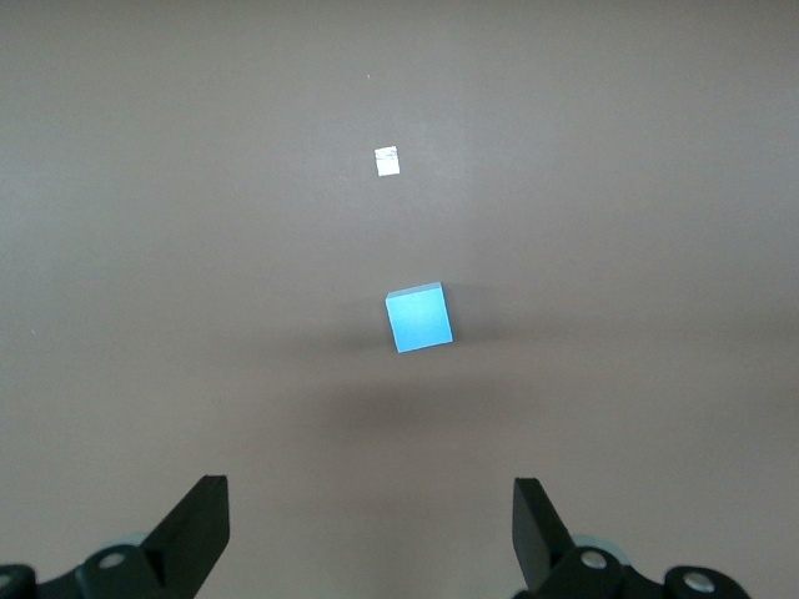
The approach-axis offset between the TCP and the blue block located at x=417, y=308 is 379 millimeters.
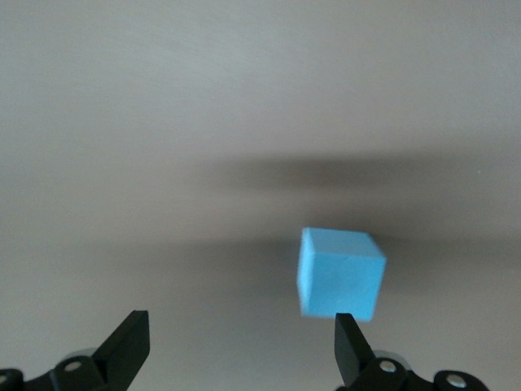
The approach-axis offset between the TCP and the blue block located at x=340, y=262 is 66 millimeters.
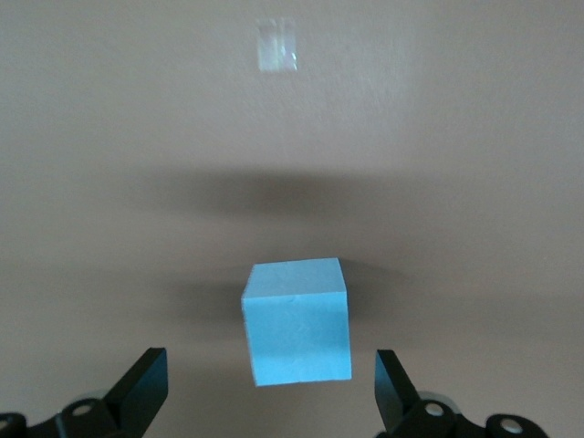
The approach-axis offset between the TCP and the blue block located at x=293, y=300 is 27 millimeters.
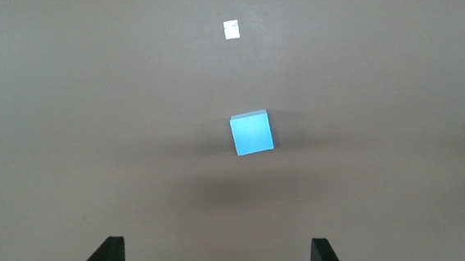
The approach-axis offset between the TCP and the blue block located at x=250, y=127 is 378 millimeters.
